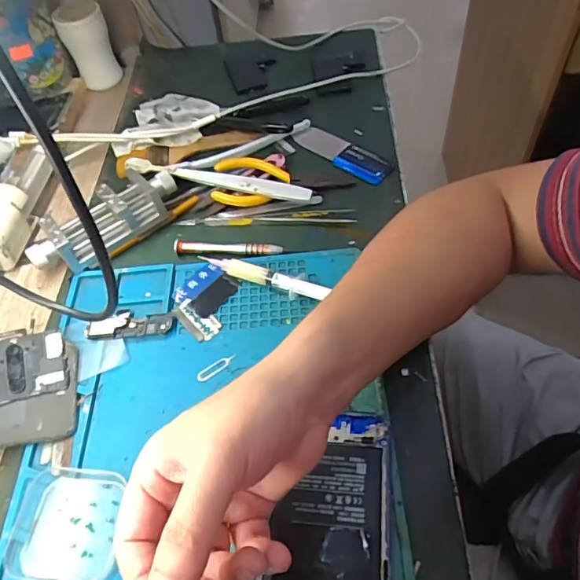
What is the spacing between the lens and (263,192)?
17.56 inches

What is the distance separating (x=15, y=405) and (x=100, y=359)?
0.063 meters

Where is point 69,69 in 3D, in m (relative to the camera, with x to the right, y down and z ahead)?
(-0.262, -0.262, 0.586)

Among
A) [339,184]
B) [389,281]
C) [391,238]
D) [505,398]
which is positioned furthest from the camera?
[505,398]

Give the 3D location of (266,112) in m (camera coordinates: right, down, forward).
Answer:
(-0.025, -0.191, 0.531)

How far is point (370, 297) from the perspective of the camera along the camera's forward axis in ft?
0.952

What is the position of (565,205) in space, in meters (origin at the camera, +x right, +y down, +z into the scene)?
(0.180, -0.055, 0.321)

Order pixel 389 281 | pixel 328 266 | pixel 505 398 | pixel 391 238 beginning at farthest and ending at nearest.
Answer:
pixel 505 398 → pixel 328 266 → pixel 391 238 → pixel 389 281

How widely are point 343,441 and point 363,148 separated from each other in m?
0.290

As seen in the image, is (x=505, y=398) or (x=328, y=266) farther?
(x=505, y=398)

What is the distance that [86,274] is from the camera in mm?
423

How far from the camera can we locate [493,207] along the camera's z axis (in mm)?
346

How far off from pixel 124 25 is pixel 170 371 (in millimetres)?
477

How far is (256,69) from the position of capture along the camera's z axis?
586 mm

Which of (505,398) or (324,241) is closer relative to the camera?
(324,241)

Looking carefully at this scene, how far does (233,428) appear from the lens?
219mm

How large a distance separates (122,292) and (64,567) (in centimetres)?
20.2

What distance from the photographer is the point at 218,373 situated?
1.179 ft

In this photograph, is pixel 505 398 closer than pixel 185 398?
No

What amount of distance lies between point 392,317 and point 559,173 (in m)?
0.157

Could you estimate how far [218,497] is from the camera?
8.14 inches

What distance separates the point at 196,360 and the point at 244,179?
0.570 ft

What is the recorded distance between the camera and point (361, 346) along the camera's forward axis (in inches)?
10.96
